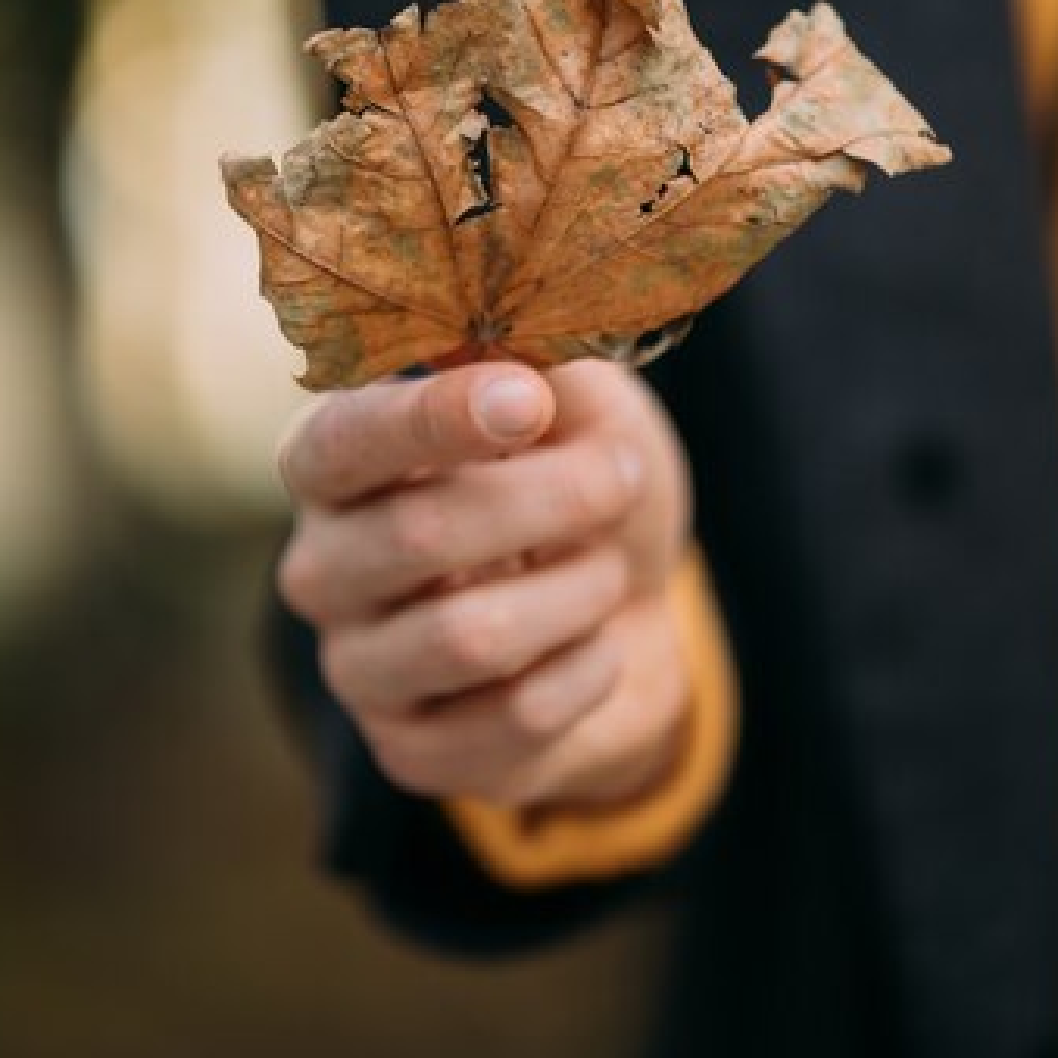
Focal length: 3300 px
* **the brown autumn leaf seen at (553, 160) camera depth:** 25.8 in
